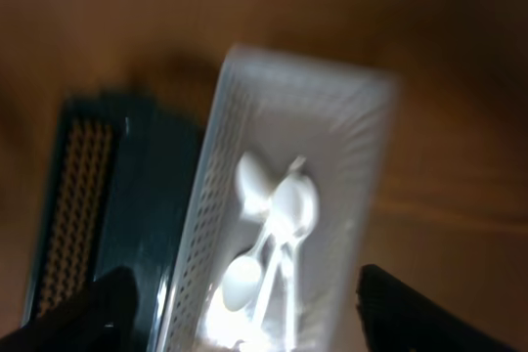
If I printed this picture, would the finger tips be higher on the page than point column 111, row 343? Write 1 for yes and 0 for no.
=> 1.
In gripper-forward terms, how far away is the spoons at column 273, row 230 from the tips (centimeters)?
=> 20.8 cm.
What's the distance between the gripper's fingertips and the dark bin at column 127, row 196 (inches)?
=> 11.4 in.
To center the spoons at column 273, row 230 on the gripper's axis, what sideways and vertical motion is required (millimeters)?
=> 32 mm right, 121 mm down.
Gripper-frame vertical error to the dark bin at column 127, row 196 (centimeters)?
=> 9.8 cm down.
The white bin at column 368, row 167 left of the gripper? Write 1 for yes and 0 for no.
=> 0
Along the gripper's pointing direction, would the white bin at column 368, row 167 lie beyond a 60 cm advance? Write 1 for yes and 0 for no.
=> 0
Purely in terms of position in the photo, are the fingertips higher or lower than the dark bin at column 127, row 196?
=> Lower.
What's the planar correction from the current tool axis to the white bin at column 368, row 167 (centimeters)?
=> 12.6 cm right, 5.5 cm down.
